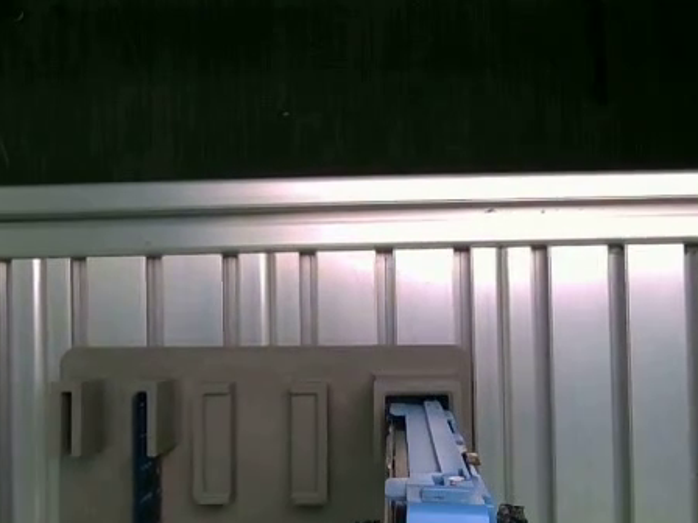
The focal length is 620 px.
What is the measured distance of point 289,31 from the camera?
1139 mm

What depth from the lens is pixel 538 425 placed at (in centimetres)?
30.4

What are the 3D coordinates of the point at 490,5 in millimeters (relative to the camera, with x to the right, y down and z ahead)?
(257, -465, 1122)

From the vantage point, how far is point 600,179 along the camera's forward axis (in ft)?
1.02

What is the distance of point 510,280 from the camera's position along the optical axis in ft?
1.02

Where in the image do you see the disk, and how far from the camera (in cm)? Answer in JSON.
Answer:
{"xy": [430, 447], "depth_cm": 20.2}

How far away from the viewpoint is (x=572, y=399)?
30.4 cm

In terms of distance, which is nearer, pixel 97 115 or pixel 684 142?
pixel 684 142

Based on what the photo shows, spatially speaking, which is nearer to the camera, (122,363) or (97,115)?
(122,363)

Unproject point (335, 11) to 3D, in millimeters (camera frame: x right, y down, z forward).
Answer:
(-22, -450, 1137)

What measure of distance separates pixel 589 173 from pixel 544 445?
14.1cm

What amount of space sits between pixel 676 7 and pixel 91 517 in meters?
1.24

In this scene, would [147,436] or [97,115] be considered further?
[97,115]

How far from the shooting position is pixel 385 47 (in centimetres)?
112.6

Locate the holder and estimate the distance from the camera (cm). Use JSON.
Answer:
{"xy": [257, 377], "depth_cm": 30.7}

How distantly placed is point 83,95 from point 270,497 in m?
1.05

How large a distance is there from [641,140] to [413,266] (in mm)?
942

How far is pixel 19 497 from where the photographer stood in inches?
12.61

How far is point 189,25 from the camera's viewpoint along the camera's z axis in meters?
1.15
